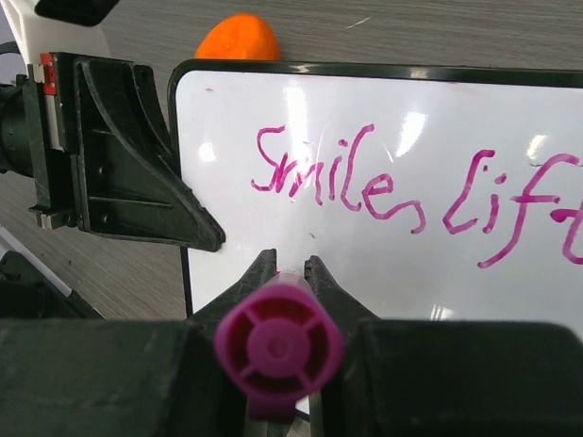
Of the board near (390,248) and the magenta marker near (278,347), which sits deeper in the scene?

The board.

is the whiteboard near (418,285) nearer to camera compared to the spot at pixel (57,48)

Yes.

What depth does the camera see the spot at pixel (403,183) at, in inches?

~6.2 inches.

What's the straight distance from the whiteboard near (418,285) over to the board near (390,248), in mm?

~22 millimetres.

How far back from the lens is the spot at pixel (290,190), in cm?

~18.6 centimetres.

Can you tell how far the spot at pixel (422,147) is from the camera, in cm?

~15.0 centimetres.

